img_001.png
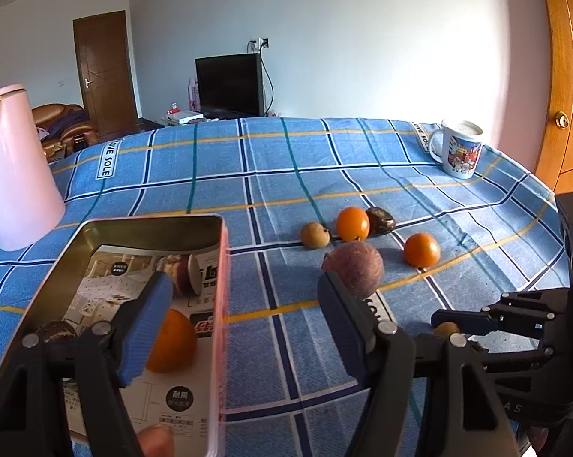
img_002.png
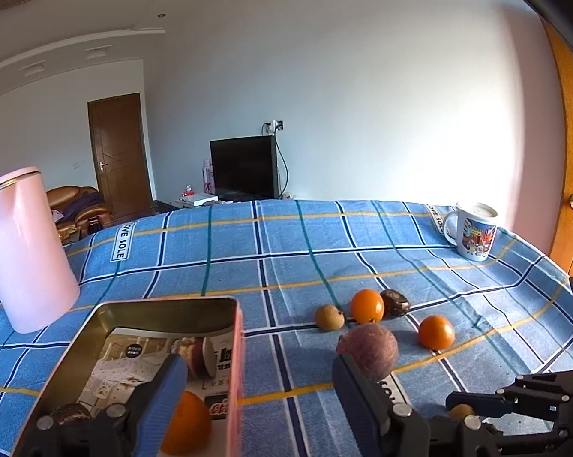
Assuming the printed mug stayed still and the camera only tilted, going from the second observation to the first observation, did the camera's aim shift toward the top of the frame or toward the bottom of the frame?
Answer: Toward the bottom of the frame.
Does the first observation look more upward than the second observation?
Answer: No.
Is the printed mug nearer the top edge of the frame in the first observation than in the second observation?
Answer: Yes.
